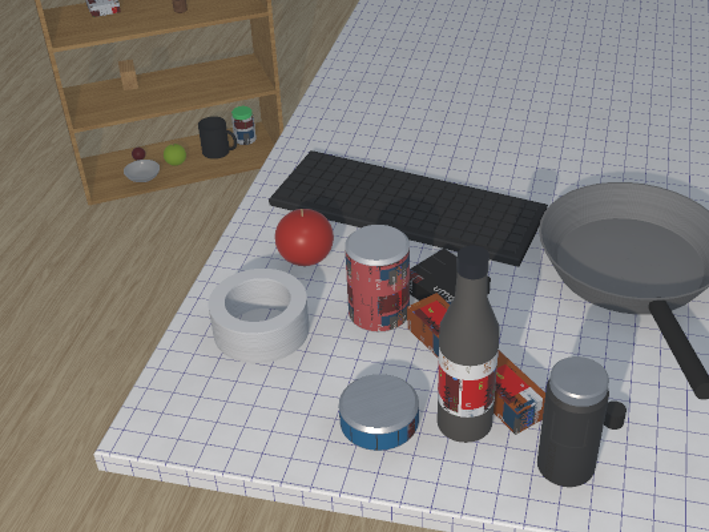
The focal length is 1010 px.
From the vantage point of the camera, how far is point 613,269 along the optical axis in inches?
49.60

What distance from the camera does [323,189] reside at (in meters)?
1.392

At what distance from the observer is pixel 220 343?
117.0cm

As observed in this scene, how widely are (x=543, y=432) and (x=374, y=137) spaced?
2.187 ft

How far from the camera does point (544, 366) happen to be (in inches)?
44.82

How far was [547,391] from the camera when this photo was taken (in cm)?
95.1

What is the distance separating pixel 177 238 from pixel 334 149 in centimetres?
131.4

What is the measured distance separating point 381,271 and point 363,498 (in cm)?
25.7

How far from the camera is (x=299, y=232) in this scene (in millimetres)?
1247

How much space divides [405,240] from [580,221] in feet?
1.003

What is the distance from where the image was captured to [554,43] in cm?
173.9

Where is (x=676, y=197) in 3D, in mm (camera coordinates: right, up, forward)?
(426, 91, 1311)

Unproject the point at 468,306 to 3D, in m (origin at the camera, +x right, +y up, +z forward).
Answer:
(0.109, -0.039, 0.953)

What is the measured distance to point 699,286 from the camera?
4.029ft

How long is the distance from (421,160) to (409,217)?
16.2 centimetres

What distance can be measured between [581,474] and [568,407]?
0.319 ft

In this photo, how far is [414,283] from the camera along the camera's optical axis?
122.3 cm

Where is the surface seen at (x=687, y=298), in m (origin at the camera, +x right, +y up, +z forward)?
(0.394, -0.038, 1.170)
